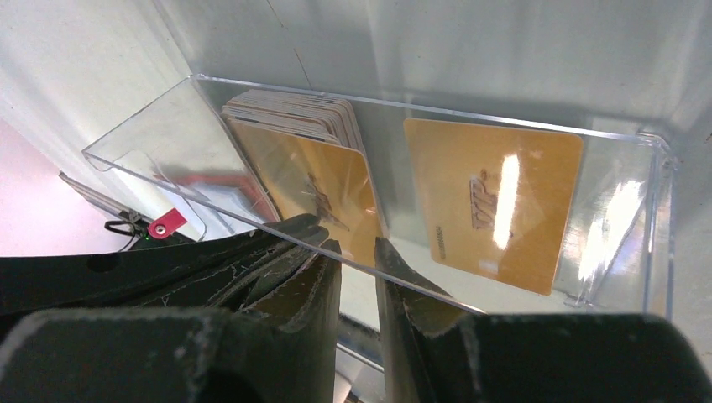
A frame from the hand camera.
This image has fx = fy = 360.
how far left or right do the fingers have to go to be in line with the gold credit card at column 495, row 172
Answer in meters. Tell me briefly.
Close to 0.045 m to the right.
